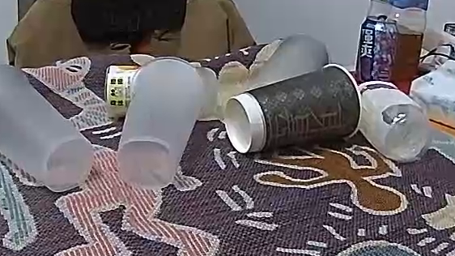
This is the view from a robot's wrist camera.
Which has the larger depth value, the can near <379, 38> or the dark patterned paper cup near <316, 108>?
The can, I'd say.
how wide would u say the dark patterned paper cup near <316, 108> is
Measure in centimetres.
That'd be about 7.1 cm.
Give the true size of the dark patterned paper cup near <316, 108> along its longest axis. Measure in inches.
It's 6.0 in long.
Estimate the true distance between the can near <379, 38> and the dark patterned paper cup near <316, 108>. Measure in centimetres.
It's about 34.9 cm.
